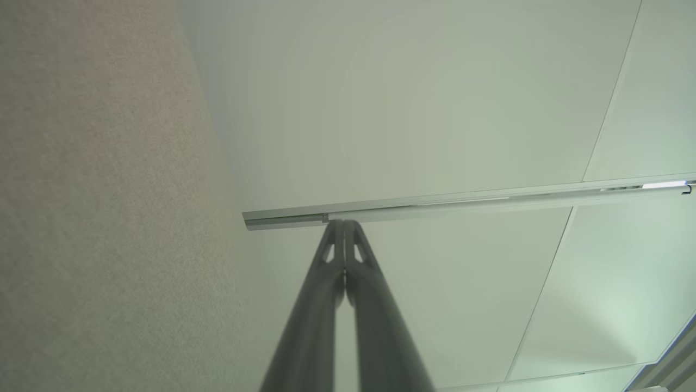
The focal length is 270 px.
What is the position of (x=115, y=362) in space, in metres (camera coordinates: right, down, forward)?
(-0.151, 0.101, 0.164)

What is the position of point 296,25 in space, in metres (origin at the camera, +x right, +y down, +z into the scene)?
(-0.108, -0.381, 0.552)

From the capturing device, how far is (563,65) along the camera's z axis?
0.601 meters

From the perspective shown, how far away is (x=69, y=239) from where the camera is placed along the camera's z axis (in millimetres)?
145

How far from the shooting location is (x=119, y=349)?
0.554ft

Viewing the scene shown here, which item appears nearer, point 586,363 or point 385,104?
point 385,104

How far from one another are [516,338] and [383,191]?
963 mm

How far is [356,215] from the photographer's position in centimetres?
77.8

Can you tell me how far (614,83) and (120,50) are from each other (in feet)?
3.125

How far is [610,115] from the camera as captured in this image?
658mm

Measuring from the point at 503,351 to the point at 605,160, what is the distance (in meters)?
0.907

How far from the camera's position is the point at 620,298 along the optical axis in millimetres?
1037

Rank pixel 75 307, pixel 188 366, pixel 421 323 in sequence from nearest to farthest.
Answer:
pixel 75 307, pixel 188 366, pixel 421 323

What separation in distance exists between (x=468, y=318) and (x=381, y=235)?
21.94 inches

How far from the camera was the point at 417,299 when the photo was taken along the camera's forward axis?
978 mm

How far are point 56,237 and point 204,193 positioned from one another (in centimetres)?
17.7

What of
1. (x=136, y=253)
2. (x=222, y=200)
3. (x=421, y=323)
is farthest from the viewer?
(x=421, y=323)

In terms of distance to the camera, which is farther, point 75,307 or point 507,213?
point 507,213

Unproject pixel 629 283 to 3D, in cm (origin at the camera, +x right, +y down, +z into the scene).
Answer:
(111.7, 30.6, 100.0)

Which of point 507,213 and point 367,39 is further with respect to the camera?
point 507,213

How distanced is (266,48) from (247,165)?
27.7cm

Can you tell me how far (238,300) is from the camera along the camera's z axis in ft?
1.206

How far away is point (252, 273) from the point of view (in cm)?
43.9
